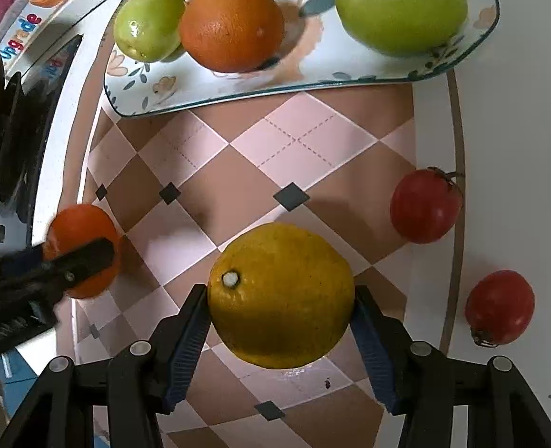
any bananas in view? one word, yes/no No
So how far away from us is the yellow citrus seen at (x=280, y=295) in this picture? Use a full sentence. Along the camera's viewing axis, the yellow citrus seen at (x=280, y=295) is 8.7 centimeters out.
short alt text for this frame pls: Robot gripper around a yellow-orange fruit
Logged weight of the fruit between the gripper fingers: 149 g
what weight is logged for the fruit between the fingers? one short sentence The fruit between the fingers is logged at 149 g.
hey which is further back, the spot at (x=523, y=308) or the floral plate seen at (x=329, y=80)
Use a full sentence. Between the floral plate seen at (x=329, y=80) and the spot at (x=523, y=308), the one that lies farther from the camera is the floral plate seen at (x=329, y=80).
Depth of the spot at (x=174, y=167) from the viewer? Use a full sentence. The camera sees the spot at (x=174, y=167) at a depth of 17.8 centimeters.
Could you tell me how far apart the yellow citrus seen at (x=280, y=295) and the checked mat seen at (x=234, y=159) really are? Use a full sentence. The direct distance between the yellow citrus seen at (x=280, y=295) and the checked mat seen at (x=234, y=159) works out to 9.6 centimeters.
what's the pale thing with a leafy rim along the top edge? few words a patterned plate or tray
